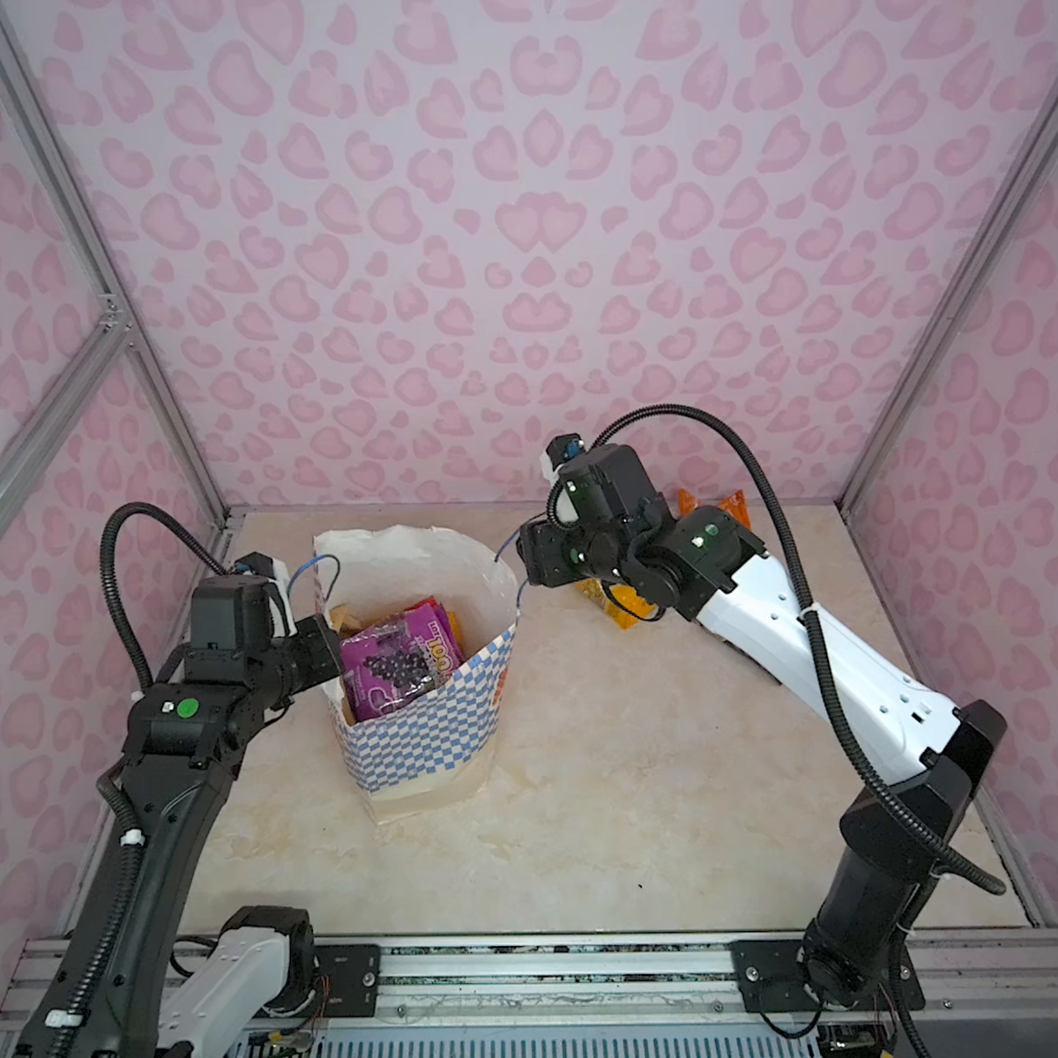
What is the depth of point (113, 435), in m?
0.952
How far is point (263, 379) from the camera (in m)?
1.052
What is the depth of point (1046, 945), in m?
0.785
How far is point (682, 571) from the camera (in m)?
0.509
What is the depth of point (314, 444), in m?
1.148
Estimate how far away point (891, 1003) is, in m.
0.730
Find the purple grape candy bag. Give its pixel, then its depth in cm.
(383, 666), 79.6 cm
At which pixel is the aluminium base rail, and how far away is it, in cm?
(437, 985), 76.0 cm
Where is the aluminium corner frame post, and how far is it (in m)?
(41, 129), 0.757 m
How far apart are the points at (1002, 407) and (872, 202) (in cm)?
33.2
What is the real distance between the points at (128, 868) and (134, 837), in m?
0.021
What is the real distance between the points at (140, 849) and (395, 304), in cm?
78.3
